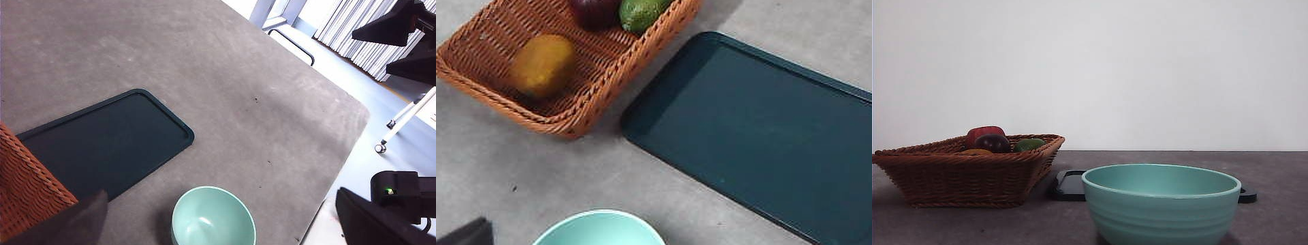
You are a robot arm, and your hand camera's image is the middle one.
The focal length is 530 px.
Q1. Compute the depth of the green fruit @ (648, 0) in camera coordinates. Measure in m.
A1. 0.56 meters

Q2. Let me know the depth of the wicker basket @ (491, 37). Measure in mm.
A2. 579 millimeters

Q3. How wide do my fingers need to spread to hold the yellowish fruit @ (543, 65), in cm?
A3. 6 centimeters

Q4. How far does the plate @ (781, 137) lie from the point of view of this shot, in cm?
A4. 50 centimeters

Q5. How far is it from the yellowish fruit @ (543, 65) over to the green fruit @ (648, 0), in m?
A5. 0.13 meters

